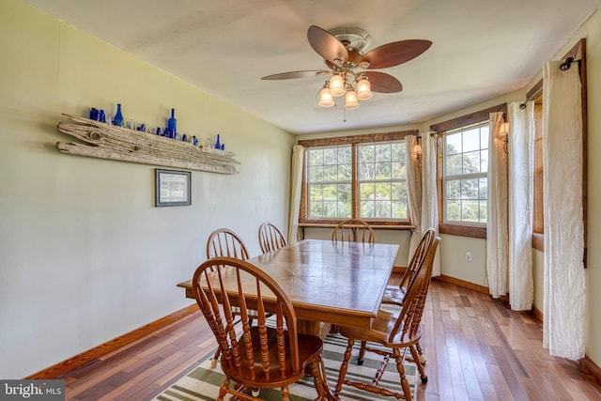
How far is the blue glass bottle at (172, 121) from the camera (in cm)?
274.8
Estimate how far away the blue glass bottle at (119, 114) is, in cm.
225.4
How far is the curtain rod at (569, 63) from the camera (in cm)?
211.7
